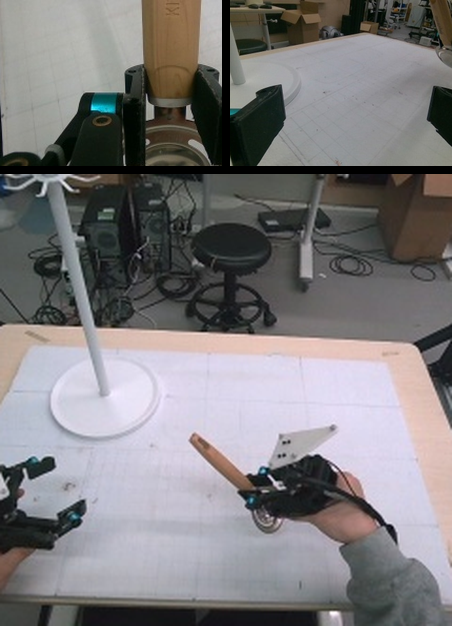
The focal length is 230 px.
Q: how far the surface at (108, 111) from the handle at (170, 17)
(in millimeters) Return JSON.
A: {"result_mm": 45}
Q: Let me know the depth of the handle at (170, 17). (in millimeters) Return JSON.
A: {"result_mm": 89}
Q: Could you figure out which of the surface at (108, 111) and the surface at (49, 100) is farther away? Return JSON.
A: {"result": "surface at (49, 100)"}
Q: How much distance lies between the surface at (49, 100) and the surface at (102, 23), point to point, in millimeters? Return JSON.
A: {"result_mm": 98}
